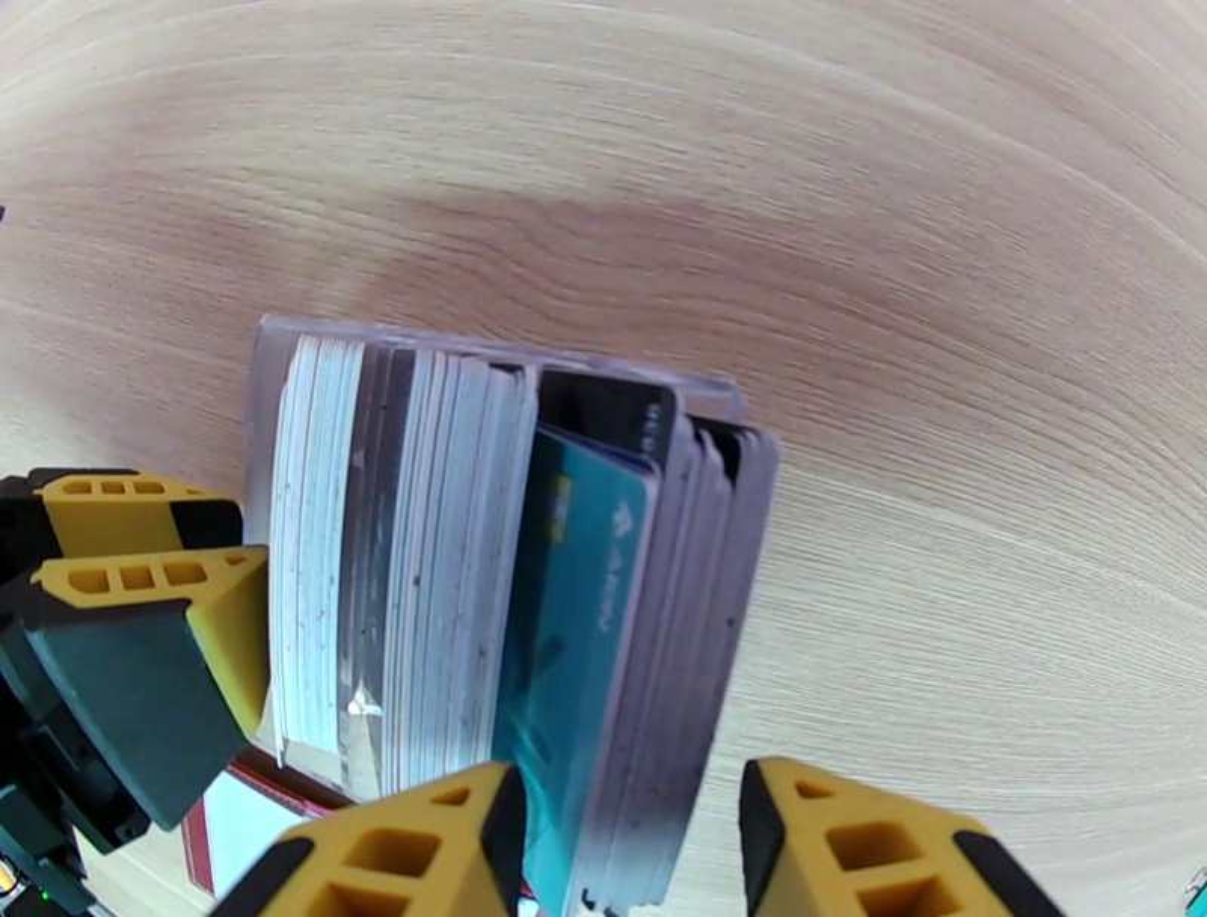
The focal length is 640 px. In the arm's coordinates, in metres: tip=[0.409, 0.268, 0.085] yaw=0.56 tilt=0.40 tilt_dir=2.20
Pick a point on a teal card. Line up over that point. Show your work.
Teal card: pixel (581, 604)
Going straight down, the gripper lands at: (637, 789)
Error right in the image: about -0.008 m
Error up in the image: about 0.030 m
Image right, in the arm's axes = (cos(yaw), sin(yaw)) = (cos(0.56), sin(0.56)) = (0.847, 0.531)
Image up, in the arm's axes = (-sin(yaw), cos(yaw)) = (-0.531, 0.847)
Move = error right * image right + error up * image up = -0.008 * (0.847, 0.531) + 0.030 * (-0.531, 0.847) = (-0.023, 0.021) m
Target = tip + move = (0.409, 0.268) + (-0.023, 0.021) = (0.386, 0.289) m
Distance to move = sqrt((-0.023)^2 + 0.021^2) = 0.031 m
Already lined up (within 0.02 m)? 0.031 >= 0.02, so no
